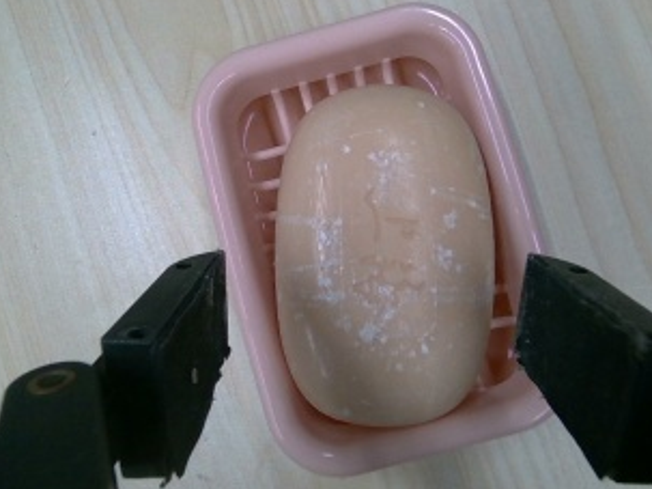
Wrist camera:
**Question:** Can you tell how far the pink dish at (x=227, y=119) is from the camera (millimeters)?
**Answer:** ~134 mm

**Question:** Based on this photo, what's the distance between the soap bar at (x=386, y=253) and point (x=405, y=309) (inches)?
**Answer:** ~0.6 in

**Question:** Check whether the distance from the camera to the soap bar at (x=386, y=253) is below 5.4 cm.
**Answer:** no

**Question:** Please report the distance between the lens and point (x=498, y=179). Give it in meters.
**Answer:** ~0.130 m

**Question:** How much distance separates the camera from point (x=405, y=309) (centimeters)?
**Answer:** ~11.5 cm

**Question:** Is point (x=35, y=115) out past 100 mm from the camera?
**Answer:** yes

